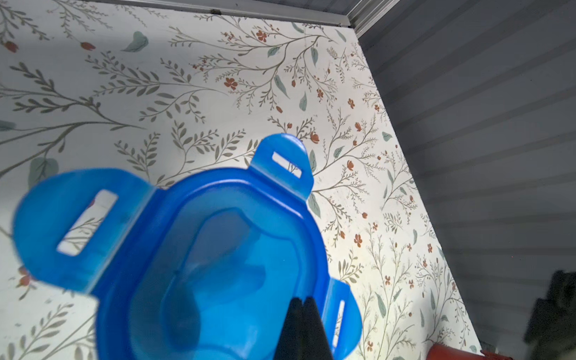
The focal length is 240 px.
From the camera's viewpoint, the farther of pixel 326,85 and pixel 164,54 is pixel 326,85.
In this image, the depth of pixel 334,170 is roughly thirteen inches.
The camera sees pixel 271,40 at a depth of thirteen inches.
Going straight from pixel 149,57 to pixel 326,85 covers nine inches.
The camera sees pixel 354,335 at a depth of eleven inches.
